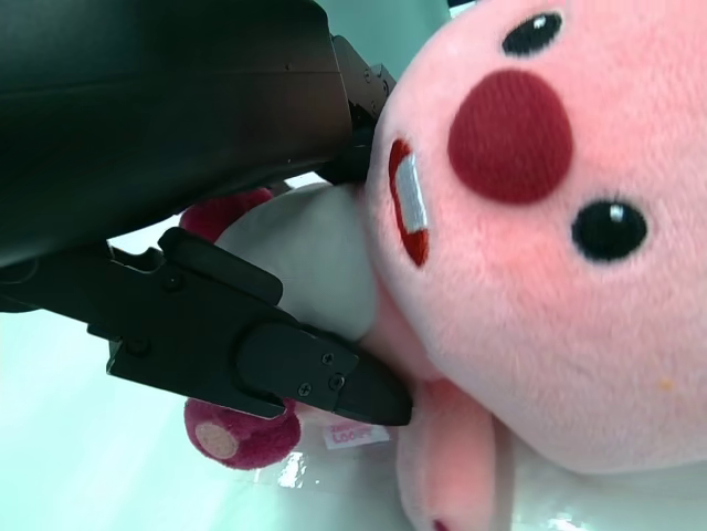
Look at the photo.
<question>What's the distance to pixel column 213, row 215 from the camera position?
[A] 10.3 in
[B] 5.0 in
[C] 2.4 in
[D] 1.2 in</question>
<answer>B</answer>
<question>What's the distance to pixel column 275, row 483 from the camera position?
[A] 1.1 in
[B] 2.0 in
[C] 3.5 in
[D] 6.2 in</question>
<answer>D</answer>
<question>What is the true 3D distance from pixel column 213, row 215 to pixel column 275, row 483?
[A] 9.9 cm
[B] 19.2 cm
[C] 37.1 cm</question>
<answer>A</answer>
